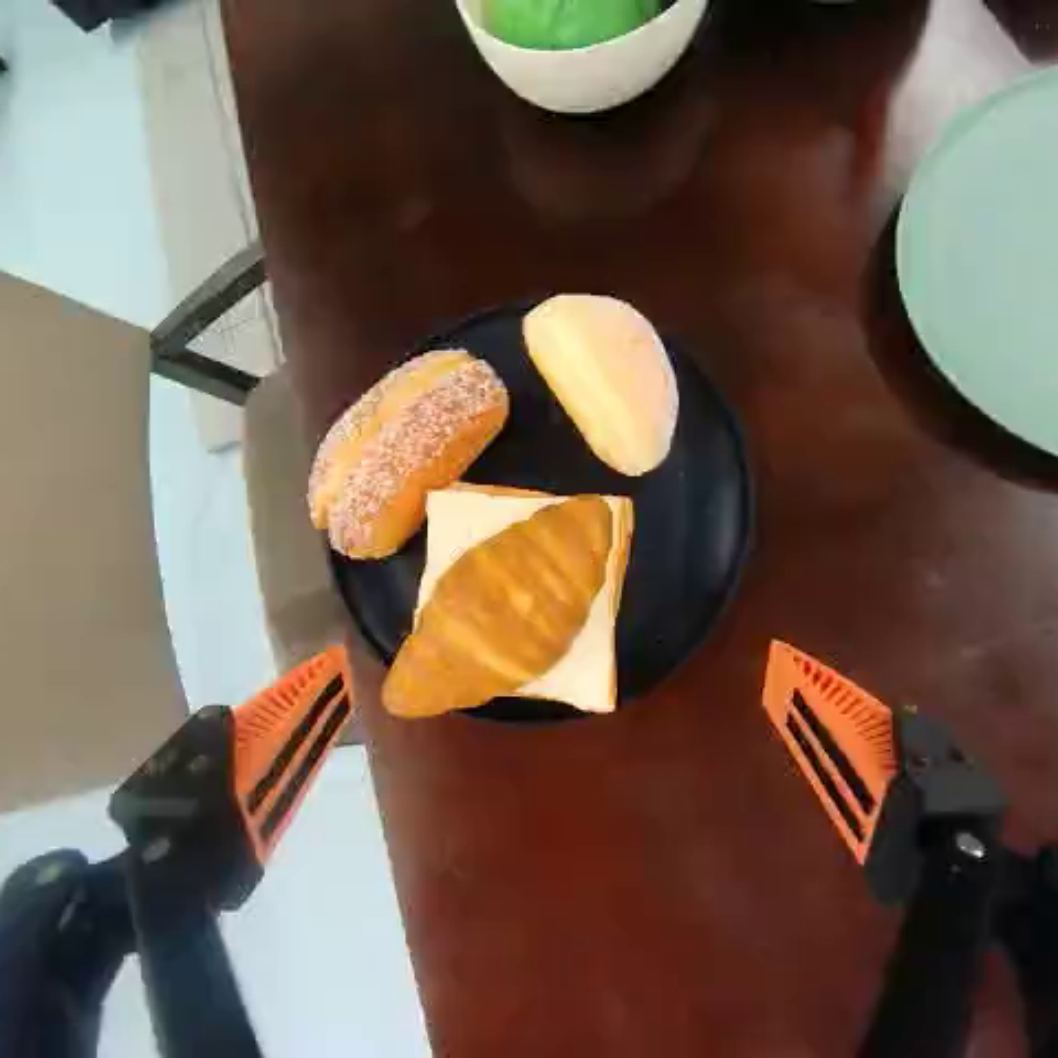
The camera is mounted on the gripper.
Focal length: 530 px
the smooth pale bun at pixel [594, 347] actual length - 0.102 metres
object width the smooth pale bun at pixel [594, 347] - 0.059 metres
depth of the black plate - 0.297 metres
camera range to the smooth pale bun at pixel [594, 347] - 0.270 metres
